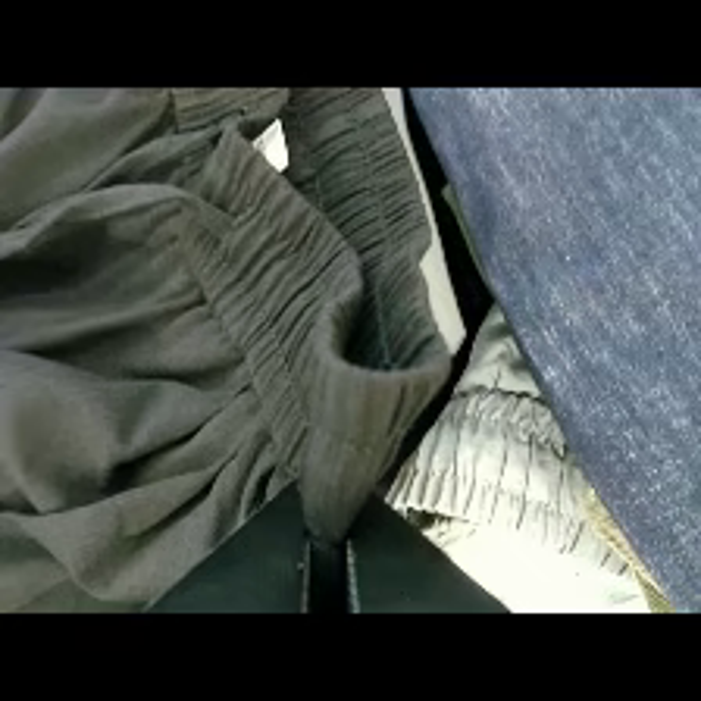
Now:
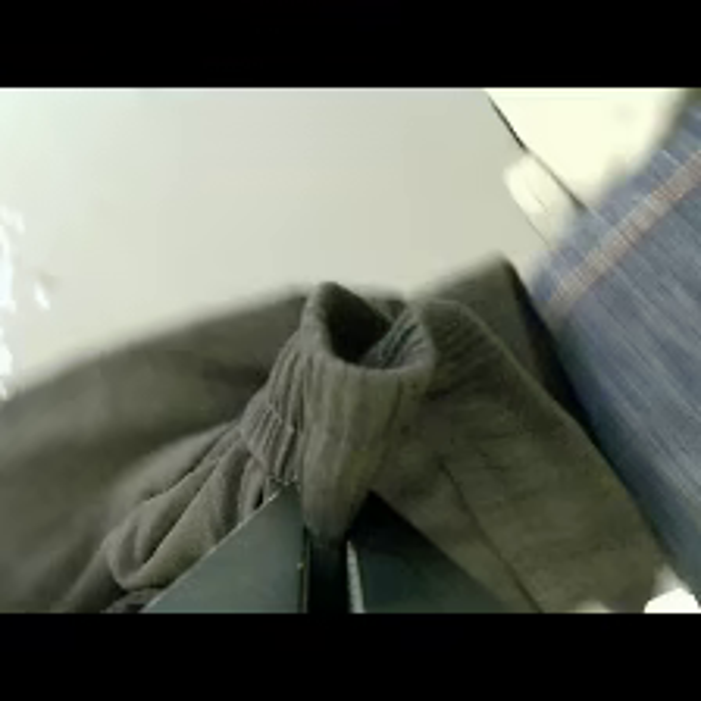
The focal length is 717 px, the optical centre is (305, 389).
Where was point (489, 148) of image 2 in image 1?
out of view
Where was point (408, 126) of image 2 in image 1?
out of view
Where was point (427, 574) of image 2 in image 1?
on the gripper
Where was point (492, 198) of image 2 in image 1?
out of view
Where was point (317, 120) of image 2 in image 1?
out of view
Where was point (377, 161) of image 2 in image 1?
out of view
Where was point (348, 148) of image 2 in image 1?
out of view
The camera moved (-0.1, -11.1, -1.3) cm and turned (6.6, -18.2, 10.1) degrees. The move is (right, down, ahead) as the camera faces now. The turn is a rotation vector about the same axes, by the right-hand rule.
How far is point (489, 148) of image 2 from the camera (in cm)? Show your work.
Same point in image 1: out of view, so can't triangulate
Depth by eye ~ 28.5 cm
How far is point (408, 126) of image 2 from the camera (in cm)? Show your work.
Same point in image 1: out of view, so can't triangulate
Depth by eye ~ 29.5 cm
